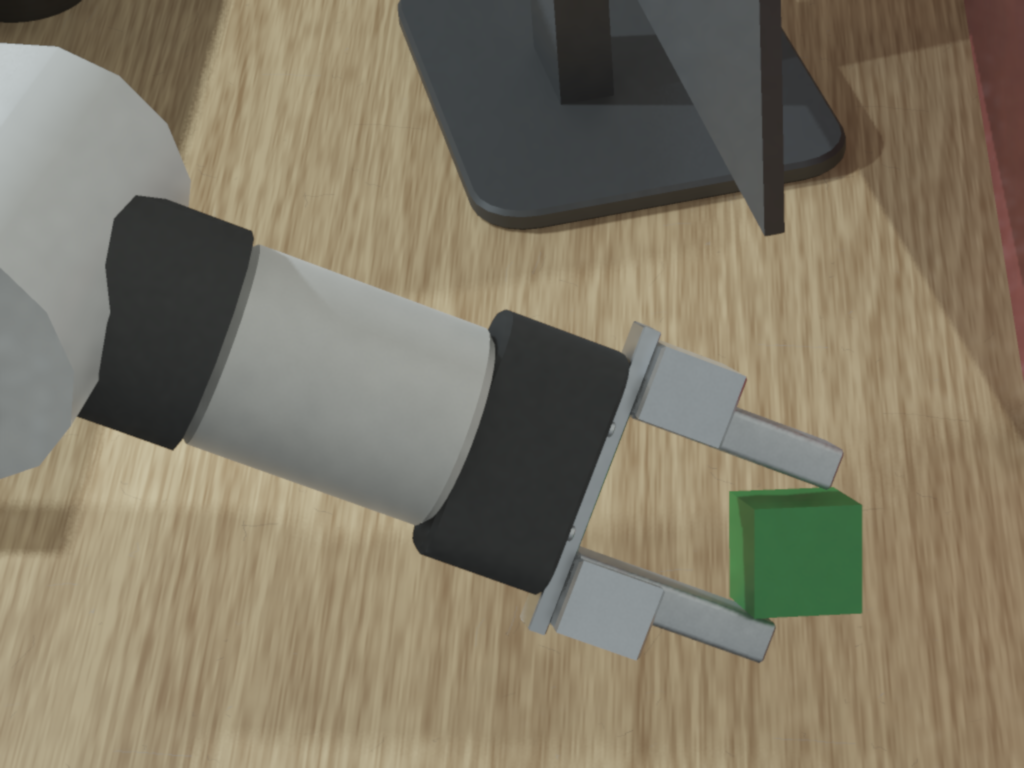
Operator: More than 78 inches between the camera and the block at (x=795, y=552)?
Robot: No.
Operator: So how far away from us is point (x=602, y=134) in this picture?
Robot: 51.4 inches.
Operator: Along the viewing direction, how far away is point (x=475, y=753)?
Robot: 39.7 inches.
